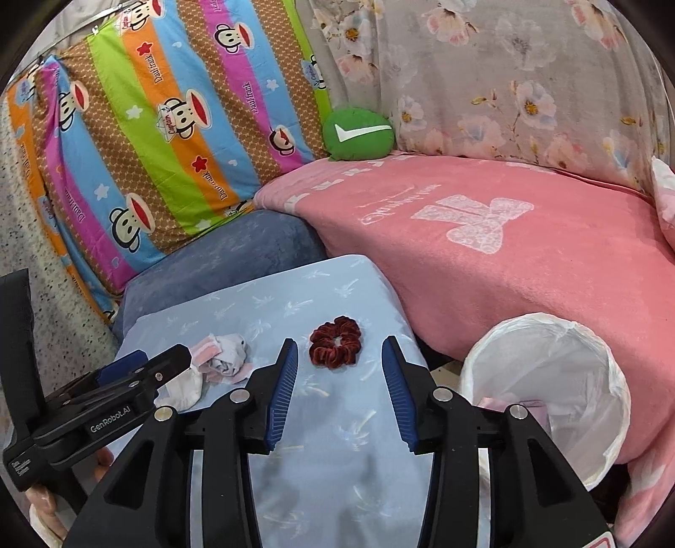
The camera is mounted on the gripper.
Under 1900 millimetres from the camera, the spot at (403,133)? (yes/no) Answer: Yes
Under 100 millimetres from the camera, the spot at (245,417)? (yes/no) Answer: Yes
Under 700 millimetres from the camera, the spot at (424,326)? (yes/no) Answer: Yes
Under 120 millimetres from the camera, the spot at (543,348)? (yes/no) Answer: No
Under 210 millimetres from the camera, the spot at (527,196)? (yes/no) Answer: No
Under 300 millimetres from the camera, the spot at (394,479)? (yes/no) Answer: Yes
